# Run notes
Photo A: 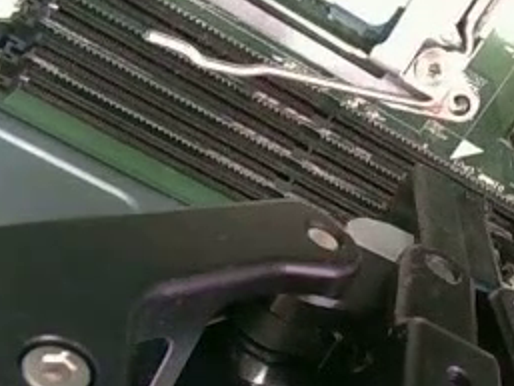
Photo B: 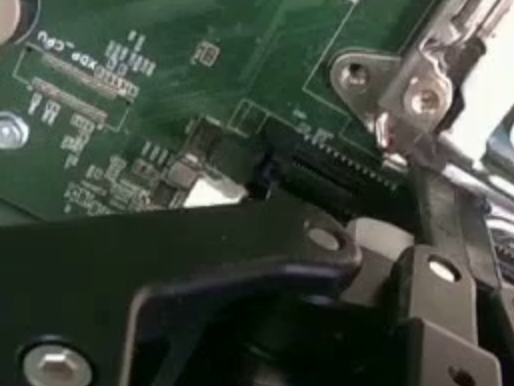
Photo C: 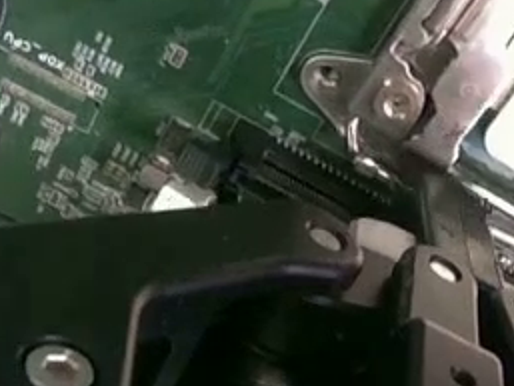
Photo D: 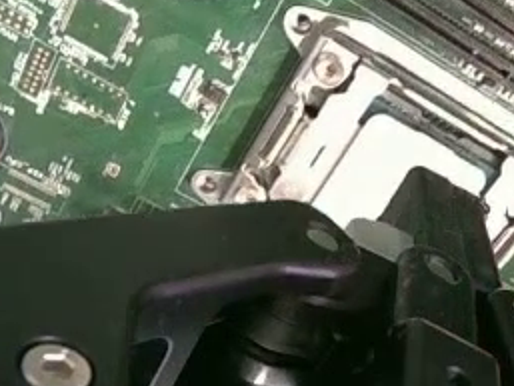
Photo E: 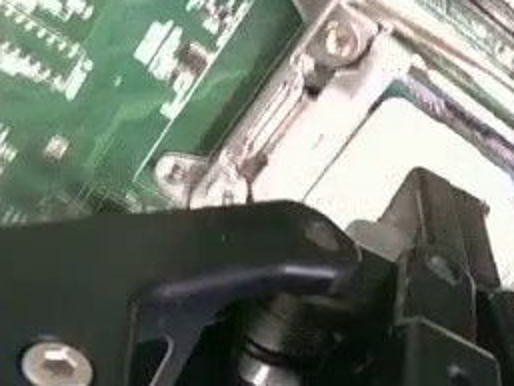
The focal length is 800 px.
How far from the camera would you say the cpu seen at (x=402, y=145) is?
18.2 cm
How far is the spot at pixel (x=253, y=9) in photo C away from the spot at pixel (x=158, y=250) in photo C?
6.4 cm
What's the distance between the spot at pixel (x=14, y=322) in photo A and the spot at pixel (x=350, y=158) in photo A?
14.4 cm
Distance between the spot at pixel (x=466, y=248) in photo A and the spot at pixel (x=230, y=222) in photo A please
5.0 cm
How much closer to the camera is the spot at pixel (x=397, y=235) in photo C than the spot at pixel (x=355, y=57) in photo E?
3.9 cm
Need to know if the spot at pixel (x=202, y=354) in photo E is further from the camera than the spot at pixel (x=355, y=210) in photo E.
No
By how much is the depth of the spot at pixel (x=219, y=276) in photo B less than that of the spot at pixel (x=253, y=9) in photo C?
4.8 cm
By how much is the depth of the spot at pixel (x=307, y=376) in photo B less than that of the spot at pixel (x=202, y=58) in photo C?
3.7 cm
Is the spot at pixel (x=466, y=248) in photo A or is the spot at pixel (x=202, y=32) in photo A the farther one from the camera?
The spot at pixel (x=202, y=32) in photo A
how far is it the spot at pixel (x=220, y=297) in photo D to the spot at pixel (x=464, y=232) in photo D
6.2 cm
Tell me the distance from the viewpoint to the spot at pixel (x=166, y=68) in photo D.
22.9 cm
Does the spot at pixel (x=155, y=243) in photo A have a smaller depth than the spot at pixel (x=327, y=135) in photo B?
Yes
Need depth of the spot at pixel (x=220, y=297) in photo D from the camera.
9.9 cm
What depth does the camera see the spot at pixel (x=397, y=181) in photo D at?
22.5 cm
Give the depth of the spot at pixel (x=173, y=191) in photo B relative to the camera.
17.0 cm
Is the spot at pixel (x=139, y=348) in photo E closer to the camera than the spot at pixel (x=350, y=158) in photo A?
Yes
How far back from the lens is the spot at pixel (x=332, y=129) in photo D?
22.2 cm
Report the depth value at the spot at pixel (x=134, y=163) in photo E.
20.0 cm
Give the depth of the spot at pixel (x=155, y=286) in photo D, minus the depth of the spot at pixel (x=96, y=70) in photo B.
-7.0 cm
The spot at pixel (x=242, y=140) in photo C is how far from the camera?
15.3 cm
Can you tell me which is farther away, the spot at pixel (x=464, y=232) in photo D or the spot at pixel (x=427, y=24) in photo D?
The spot at pixel (x=427, y=24) in photo D
